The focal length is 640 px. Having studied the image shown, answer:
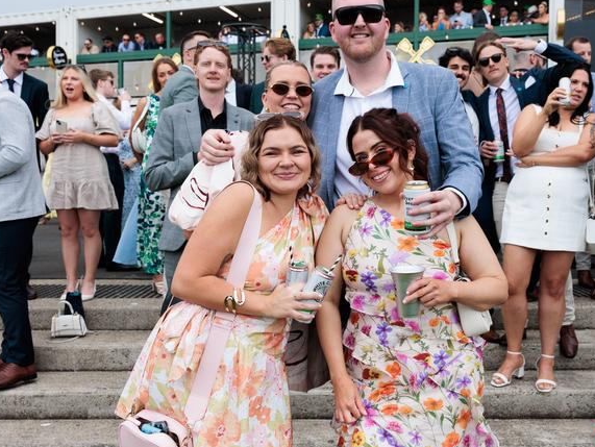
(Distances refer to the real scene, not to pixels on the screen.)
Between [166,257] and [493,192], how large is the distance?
2.53 m

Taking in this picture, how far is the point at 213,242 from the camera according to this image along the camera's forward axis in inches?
85.2

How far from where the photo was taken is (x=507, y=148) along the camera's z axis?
4605 millimetres

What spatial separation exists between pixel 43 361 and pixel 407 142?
3.25m

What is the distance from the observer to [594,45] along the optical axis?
702cm

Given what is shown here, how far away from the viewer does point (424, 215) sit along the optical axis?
2.11 m

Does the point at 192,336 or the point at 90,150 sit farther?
the point at 90,150

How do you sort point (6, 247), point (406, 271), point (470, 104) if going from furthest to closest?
1. point (470, 104)
2. point (6, 247)
3. point (406, 271)

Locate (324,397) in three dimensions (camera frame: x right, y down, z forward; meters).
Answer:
(0.17, 1.08, 3.99)

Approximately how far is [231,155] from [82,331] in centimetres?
272

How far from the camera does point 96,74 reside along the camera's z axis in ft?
24.4

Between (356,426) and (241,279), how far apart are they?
653 mm

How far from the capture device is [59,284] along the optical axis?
228 inches

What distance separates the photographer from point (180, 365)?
7.17 ft

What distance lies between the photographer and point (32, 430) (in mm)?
3837

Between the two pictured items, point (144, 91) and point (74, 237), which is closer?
point (74, 237)

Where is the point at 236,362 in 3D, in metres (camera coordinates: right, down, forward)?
(-0.21, 0.48, 2.20)

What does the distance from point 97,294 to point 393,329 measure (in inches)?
141

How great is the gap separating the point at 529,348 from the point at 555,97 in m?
1.72

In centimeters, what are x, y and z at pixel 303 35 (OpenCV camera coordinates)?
(22, -664, 2249)

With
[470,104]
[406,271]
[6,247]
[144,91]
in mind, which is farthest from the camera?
[144,91]

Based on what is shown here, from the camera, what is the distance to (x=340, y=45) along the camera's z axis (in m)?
2.54

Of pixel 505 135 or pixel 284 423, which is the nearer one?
pixel 284 423
